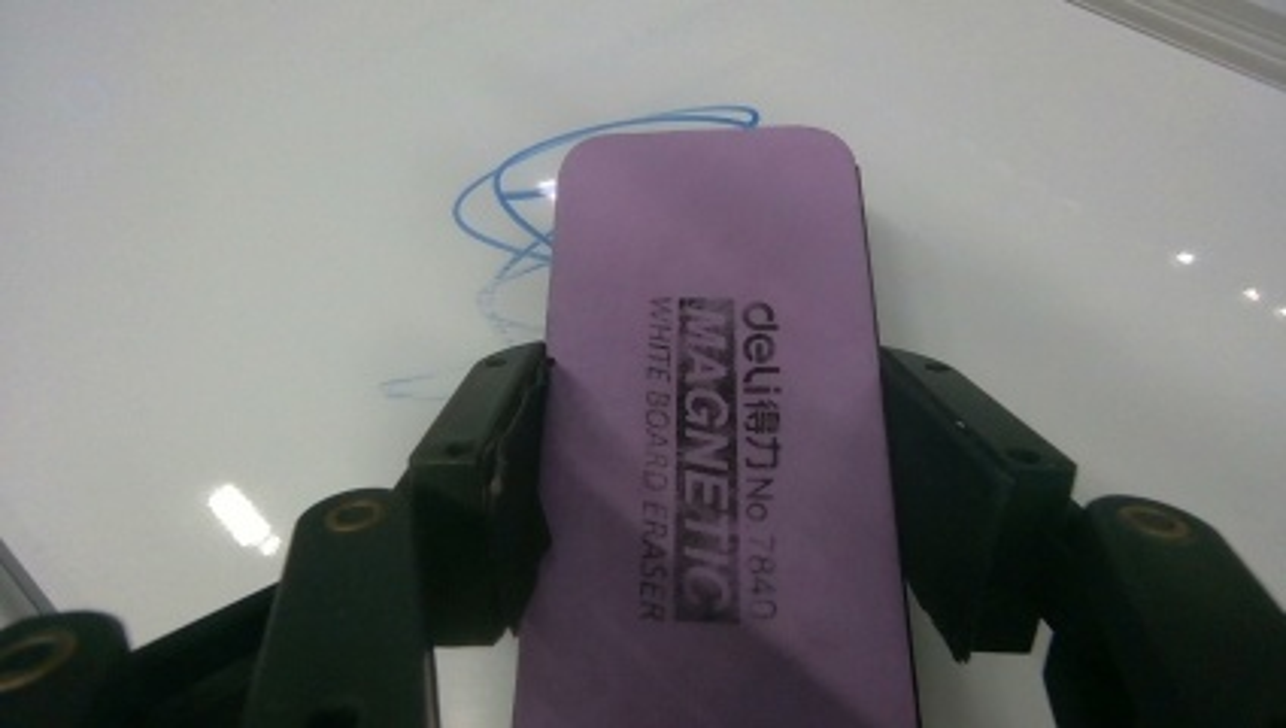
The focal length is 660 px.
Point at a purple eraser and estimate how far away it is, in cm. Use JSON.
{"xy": [717, 617], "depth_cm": 7.8}
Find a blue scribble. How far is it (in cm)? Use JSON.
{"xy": [492, 195], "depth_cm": 14.6}
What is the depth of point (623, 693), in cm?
7.7
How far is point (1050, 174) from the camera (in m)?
0.136
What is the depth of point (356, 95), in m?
0.161
